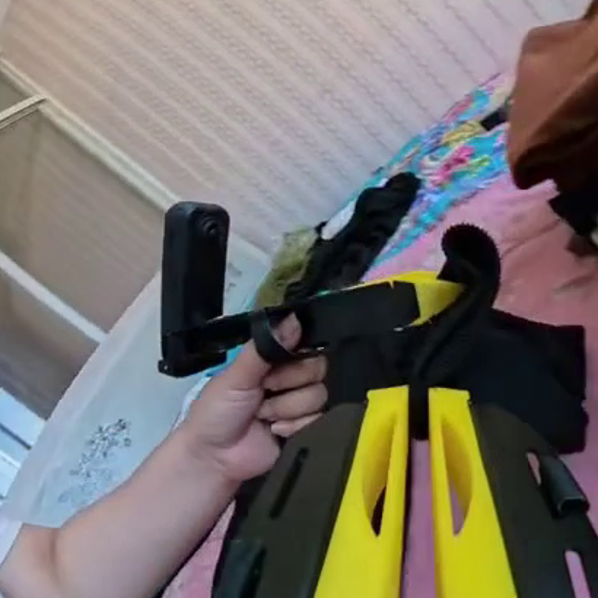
Is pixel (423, 98) farther from the camera than pixel (537, 70), or is it the other way around?
pixel (423, 98)
Who is nearer to the camera, pixel (121, 255) or pixel (584, 253)?
pixel (584, 253)
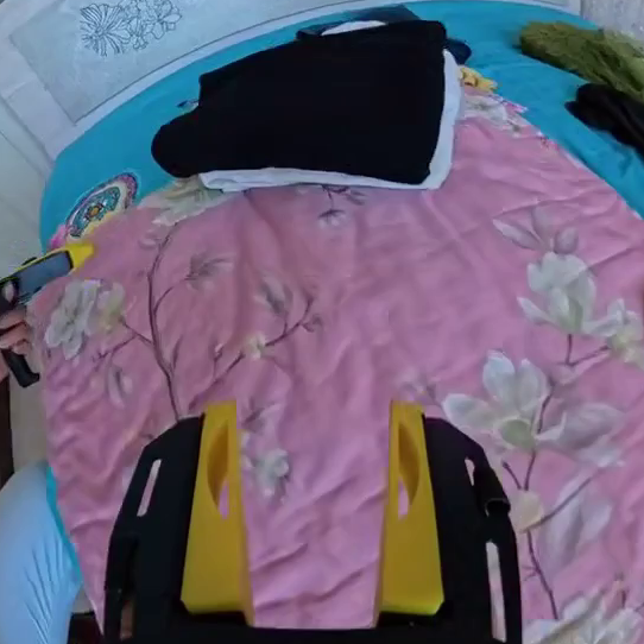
Is pixel (42, 575) farther from the camera than pixel (26, 485), or is it the other way around?
pixel (26, 485)
Who is nearer to the camera, pixel (99, 225) or pixel (233, 358)?
pixel (233, 358)
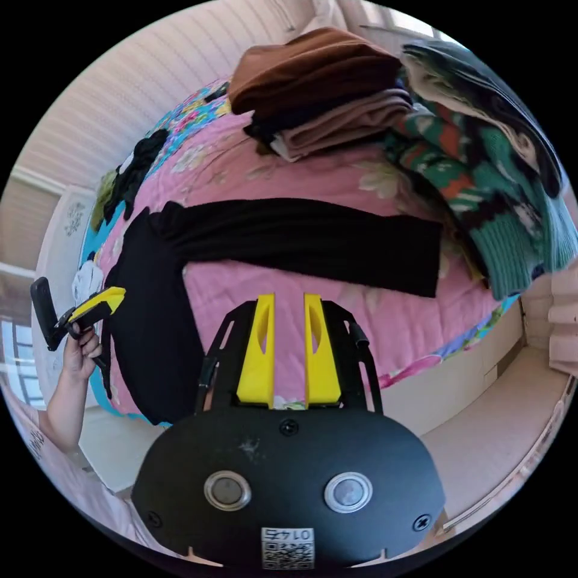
Is pixel (334, 215) farther from the camera than pixel (152, 209), or is it the other way around?
pixel (152, 209)
Who is nearer to the camera, pixel (293, 385) or pixel (211, 286)?
pixel (293, 385)
